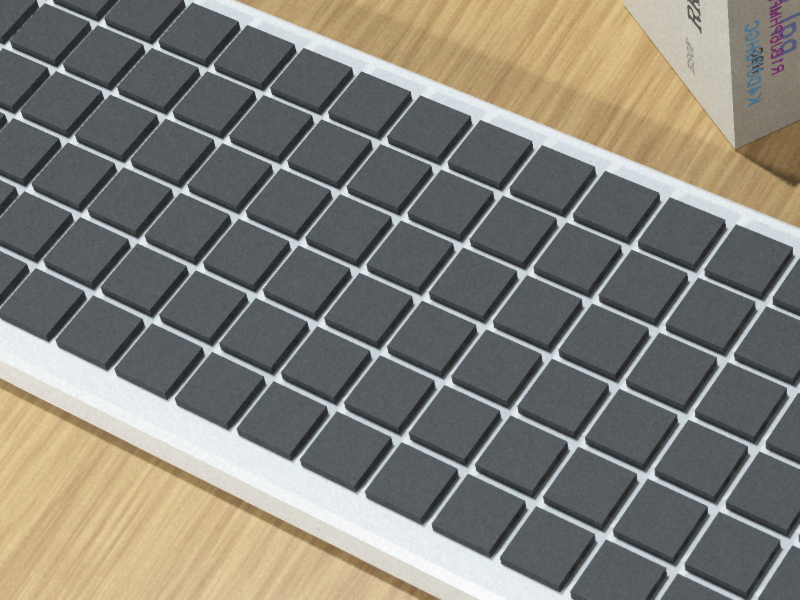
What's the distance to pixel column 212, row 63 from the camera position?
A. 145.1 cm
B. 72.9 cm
B. 72.9 cm
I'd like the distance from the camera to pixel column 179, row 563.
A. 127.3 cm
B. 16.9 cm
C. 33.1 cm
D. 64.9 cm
D. 64.9 cm
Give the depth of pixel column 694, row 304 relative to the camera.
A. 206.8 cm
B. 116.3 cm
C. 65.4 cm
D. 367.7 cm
C. 65.4 cm
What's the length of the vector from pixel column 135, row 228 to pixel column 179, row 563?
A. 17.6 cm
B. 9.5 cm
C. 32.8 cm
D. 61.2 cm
B. 9.5 cm
